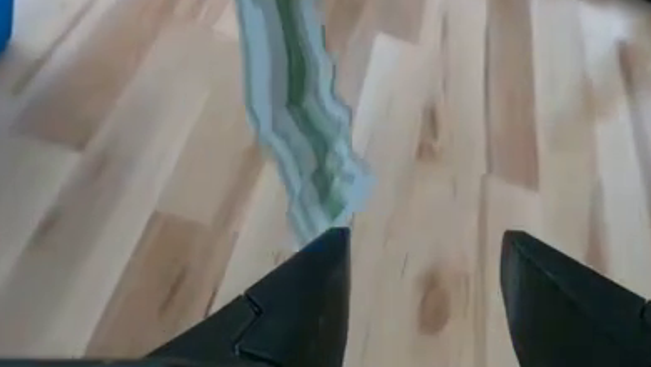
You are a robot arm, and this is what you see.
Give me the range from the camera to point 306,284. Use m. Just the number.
0.081
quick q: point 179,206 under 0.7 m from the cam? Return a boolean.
True
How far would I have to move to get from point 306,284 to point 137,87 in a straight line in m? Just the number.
0.273
